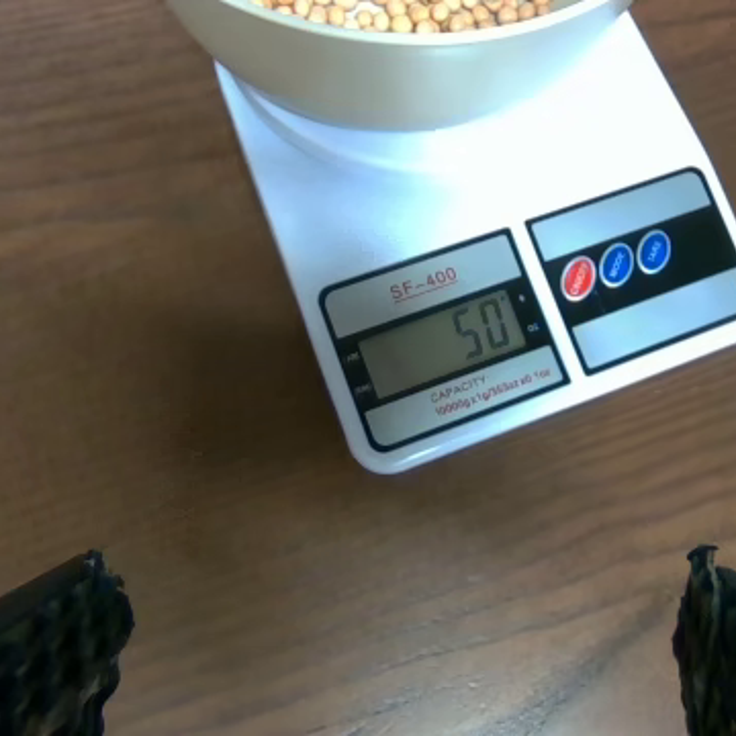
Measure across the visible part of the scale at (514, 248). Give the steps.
Actual size ≈ 15.1 cm
Opposite edges: (288, 277), (694, 131)
Size in pixels = √((694 - 288)² + (277 - 131)²) = 431 px
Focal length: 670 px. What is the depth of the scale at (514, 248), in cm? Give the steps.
Depth = focal length · actual size / size in pixels = 670 · 15.1 / 431 = 23.5 cm
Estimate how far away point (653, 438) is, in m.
0.23
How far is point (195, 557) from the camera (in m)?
0.21
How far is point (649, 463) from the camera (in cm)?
22.6
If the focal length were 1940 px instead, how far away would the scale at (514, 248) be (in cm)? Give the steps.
Depth = focal length · actual size / size in pixels = 1940 · 15.1 / 431 = 68.0 cm
